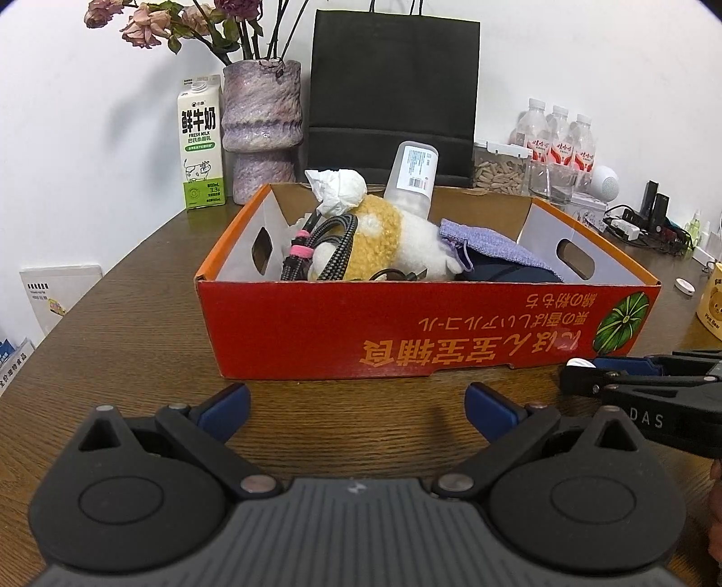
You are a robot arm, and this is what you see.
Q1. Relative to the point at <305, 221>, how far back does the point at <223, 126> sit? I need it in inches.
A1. Around 6.1 inches.

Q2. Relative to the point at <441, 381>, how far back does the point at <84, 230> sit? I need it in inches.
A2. Around 16.7 inches.

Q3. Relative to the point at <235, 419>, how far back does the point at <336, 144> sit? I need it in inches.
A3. Around 13.5 inches.

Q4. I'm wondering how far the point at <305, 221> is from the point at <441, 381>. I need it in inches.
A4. Around 7.2 inches.

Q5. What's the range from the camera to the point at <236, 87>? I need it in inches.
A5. Around 16.0 inches.

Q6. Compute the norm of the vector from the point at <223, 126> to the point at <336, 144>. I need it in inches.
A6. Around 7.3 inches.

